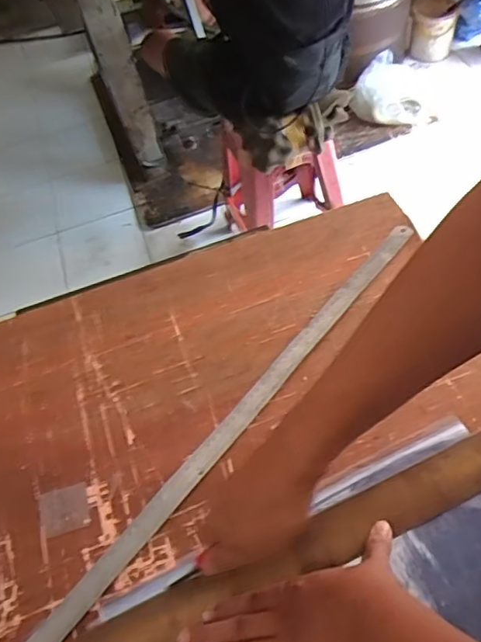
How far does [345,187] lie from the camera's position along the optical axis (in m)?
2.11

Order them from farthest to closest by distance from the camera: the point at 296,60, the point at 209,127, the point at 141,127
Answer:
the point at 209,127
the point at 141,127
the point at 296,60

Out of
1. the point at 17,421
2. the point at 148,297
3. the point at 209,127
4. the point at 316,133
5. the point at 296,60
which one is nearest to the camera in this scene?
the point at 17,421

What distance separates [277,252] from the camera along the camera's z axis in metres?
0.71

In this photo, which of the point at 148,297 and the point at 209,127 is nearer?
the point at 148,297

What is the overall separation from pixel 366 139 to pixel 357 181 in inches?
7.75

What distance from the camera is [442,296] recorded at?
1.222ft

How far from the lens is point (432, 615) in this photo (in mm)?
340

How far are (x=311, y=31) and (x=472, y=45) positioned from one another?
170.4cm

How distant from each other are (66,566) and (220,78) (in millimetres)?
1091

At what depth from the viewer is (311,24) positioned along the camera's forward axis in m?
1.16

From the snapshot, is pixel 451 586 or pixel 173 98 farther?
pixel 173 98

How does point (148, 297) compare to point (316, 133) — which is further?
point (316, 133)

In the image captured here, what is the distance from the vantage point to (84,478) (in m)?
0.57

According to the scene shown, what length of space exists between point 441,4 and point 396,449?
8.158ft

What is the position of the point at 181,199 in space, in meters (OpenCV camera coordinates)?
(-0.226, -0.467, 2.122)

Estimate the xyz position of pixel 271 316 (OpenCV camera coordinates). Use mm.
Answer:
(37, -6, 656)

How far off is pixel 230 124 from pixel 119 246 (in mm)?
911

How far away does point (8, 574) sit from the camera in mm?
532

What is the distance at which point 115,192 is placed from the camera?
2181 millimetres

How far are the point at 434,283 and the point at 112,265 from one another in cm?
193.8

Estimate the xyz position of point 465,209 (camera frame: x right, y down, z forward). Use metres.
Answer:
(0.154, -0.076, 0.372)

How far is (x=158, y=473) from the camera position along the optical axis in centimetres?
56.6
